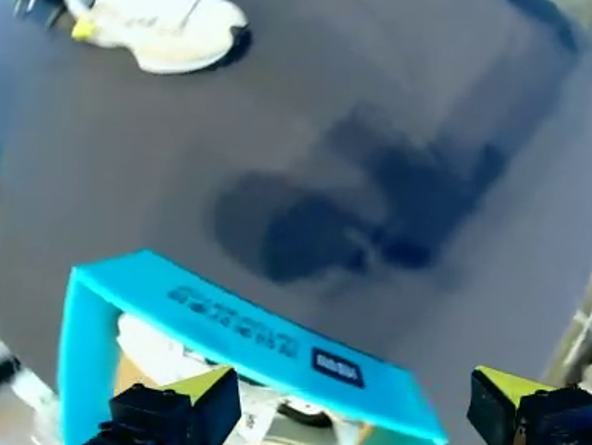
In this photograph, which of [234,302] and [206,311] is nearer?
[206,311]

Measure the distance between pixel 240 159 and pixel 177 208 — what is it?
0.095 meters

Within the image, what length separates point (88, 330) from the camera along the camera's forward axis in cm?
28.2

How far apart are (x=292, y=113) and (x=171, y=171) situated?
16.0 cm

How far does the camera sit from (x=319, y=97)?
361 mm

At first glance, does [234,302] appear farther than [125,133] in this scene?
No

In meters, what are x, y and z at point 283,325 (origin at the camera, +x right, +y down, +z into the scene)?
(-0.016, 0.113, 0.347)

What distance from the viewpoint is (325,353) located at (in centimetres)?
31.9

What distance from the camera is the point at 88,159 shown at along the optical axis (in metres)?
0.382

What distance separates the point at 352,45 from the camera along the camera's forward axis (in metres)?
0.357

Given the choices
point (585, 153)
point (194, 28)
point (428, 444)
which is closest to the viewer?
point (428, 444)

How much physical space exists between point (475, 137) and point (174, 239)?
0.388 metres

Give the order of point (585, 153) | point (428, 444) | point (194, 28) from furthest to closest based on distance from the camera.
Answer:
point (585, 153) > point (194, 28) > point (428, 444)

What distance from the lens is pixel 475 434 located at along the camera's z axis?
0.360m

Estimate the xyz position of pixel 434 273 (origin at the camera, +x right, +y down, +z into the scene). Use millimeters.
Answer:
(163, 60, 357)

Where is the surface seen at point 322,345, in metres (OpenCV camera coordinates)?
(0.026, 0.133, 0.336)

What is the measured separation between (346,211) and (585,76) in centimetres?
46.2

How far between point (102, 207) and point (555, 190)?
617 mm

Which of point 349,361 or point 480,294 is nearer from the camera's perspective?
point 349,361

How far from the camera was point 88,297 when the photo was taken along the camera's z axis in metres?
0.268

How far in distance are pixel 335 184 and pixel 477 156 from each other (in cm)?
18.0

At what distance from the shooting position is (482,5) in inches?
13.42

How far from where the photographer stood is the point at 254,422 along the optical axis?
0.840 feet
